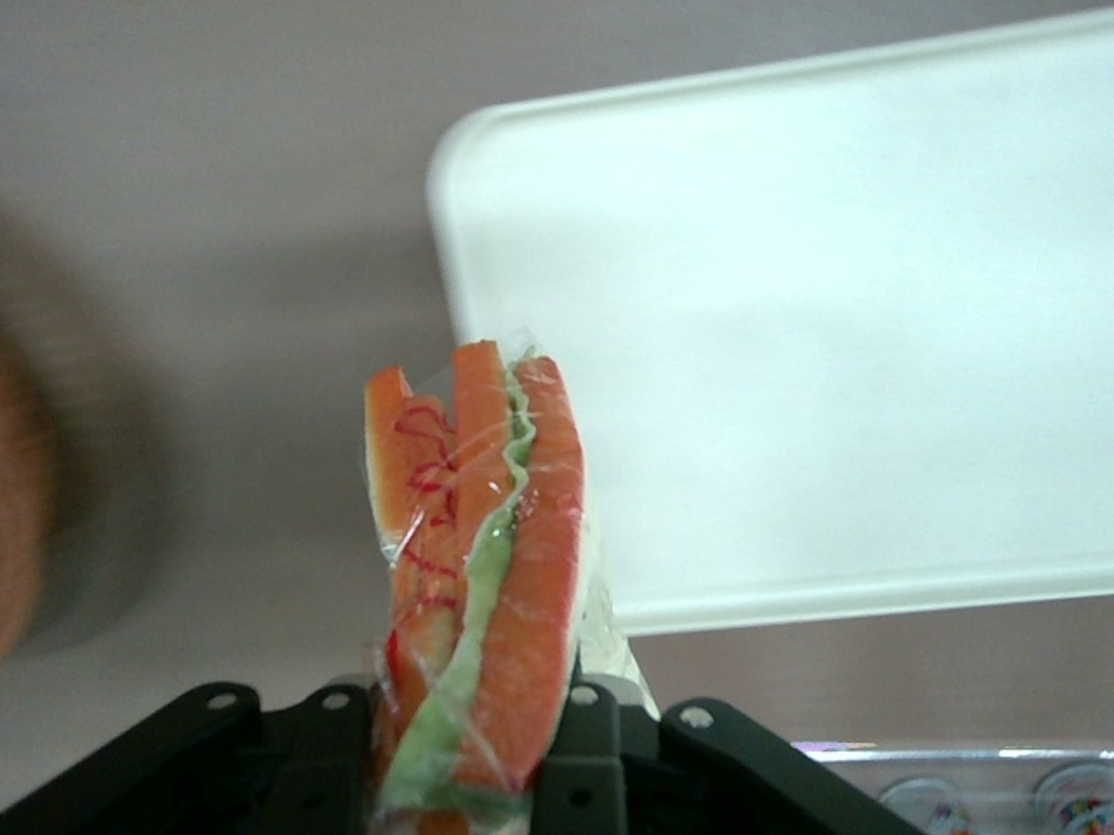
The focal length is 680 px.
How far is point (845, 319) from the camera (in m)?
0.308
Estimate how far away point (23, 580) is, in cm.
33.7
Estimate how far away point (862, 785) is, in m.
0.421
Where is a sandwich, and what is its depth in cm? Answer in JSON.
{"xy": [479, 573], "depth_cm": 12.1}
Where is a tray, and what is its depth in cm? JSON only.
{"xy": [834, 313], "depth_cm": 30.7}
